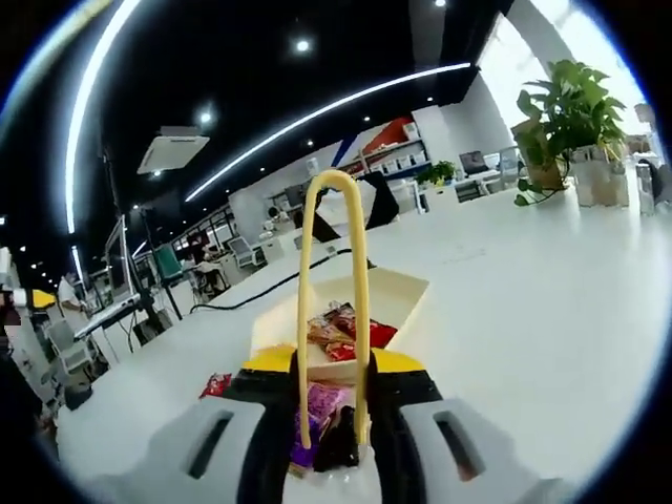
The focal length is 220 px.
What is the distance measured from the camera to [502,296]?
176 millimetres

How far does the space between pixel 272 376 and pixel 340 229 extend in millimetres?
1010

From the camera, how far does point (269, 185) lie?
5327mm

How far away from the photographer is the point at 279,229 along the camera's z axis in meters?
4.441

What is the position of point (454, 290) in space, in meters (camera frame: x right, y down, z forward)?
(0.146, 0.048, 0.235)

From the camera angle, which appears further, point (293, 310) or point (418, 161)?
point (418, 161)

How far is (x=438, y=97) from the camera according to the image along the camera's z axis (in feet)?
11.812

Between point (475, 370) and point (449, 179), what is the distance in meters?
2.802

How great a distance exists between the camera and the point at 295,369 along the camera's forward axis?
0.088 m

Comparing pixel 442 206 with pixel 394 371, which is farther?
pixel 442 206

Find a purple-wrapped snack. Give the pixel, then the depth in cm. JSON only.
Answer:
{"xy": [320, 404], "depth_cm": 12.2}

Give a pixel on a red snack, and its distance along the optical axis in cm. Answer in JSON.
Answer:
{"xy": [217, 385], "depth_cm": 17.8}

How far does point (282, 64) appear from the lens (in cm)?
200.2

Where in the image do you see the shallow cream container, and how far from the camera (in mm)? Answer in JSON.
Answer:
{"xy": [395, 295], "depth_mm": 249}

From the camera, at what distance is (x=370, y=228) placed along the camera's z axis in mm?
999

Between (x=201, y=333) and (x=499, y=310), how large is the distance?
483 mm

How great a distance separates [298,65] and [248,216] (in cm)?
402.5

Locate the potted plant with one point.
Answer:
[562, 116]

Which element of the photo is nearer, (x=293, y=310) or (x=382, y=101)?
(x=293, y=310)

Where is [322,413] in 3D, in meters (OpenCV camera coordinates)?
(-0.006, 0.105, 0.115)

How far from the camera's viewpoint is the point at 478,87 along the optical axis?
2.540m
